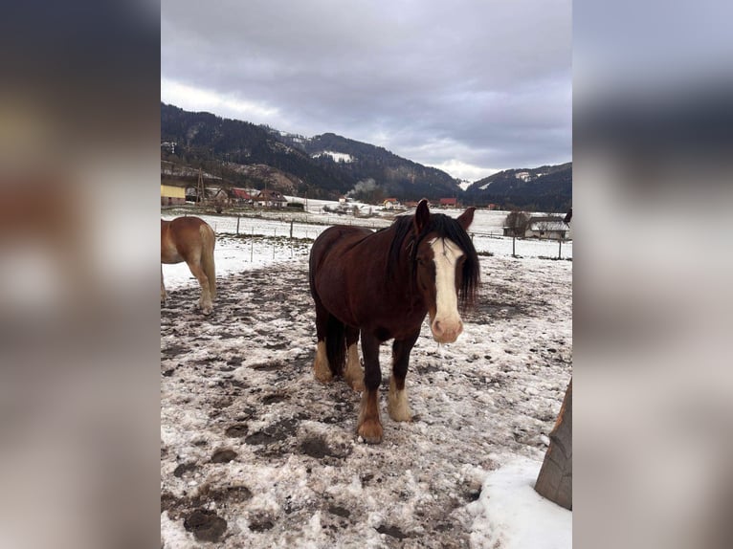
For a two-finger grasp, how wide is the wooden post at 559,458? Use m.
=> 0.15 m.
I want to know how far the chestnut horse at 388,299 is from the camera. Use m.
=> 2.70 m.
